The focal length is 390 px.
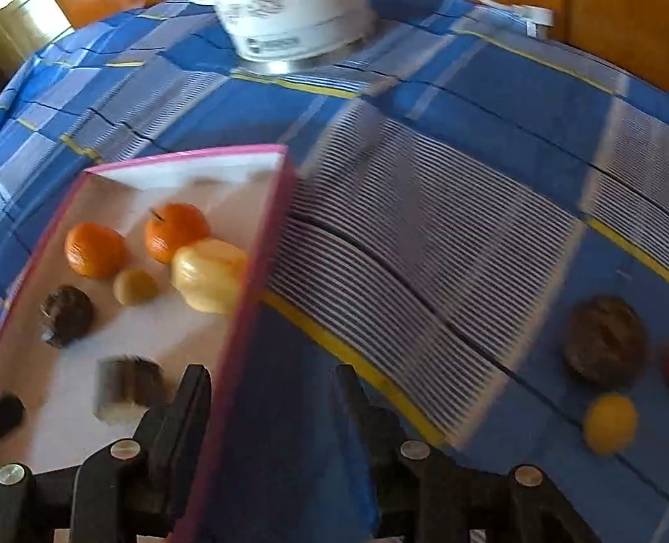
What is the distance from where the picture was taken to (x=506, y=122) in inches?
9.81

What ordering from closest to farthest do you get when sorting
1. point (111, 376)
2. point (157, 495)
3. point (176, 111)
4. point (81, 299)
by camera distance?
point (157, 495) → point (111, 376) → point (81, 299) → point (176, 111)

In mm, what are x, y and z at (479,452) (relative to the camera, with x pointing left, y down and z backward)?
(-68, 80, -155)

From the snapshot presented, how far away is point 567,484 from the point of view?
0.452 feet

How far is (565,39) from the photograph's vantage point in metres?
0.314

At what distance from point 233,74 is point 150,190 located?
0.164 metres

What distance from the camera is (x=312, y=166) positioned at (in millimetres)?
247

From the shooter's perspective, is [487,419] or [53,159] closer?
[487,419]

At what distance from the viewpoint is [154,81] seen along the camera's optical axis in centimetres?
38.4

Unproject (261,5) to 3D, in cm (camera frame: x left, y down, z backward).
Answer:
(5.3, -22.7, -27.4)

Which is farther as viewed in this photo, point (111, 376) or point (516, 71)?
point (516, 71)

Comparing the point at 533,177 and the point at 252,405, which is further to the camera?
the point at 533,177

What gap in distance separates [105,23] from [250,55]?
0.606 meters

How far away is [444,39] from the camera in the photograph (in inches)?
12.65

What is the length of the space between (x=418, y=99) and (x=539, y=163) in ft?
0.335

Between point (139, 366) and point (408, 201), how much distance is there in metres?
0.171

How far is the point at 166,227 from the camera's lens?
207mm

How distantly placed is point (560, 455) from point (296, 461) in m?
0.123

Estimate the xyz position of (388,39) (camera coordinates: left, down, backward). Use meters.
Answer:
(-0.061, -0.227, -0.336)

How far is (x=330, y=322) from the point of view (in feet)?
0.593

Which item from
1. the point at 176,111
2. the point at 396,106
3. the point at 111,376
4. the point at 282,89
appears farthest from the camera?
the point at 176,111

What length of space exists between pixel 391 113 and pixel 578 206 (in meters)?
0.145

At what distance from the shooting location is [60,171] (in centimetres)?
33.8
